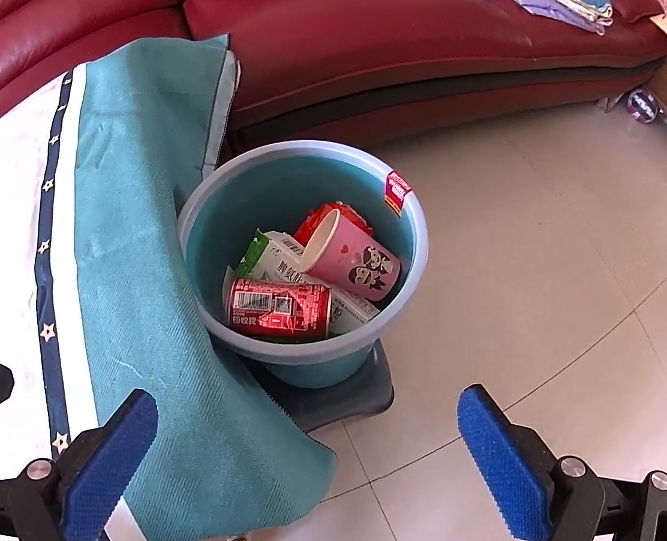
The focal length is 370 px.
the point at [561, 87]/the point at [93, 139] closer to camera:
the point at [93, 139]
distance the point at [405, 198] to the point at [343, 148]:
8.8 cm
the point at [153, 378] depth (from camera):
20.8 cm
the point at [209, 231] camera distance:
37.4 cm
